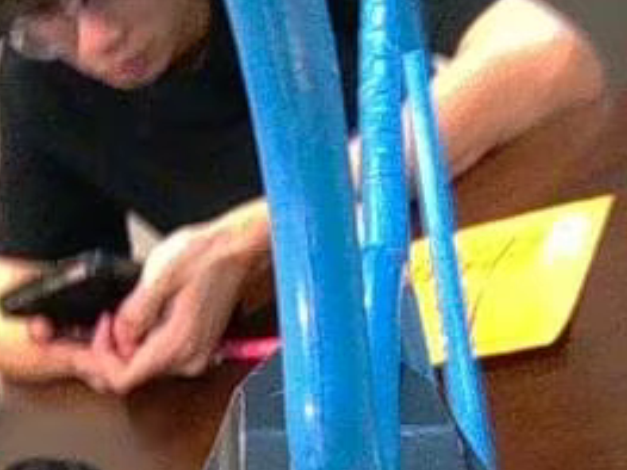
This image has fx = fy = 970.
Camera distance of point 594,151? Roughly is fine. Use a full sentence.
The distance between the lens and point 594,151 is 56 centimetres.
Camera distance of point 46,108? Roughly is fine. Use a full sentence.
The distance between the lens and point 46,108 is 85 centimetres.
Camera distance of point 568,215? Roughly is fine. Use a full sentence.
The distance between the lens and point 568,215 is 51 centimetres.
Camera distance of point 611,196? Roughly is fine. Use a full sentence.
The distance between the lens and point 611,196 is 51 centimetres.
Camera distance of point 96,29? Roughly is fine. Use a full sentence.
The distance between the lens and point 96,29 is 67 centimetres.
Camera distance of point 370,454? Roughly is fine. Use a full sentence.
The distance between the lens and point 370,454 is 7 centimetres.
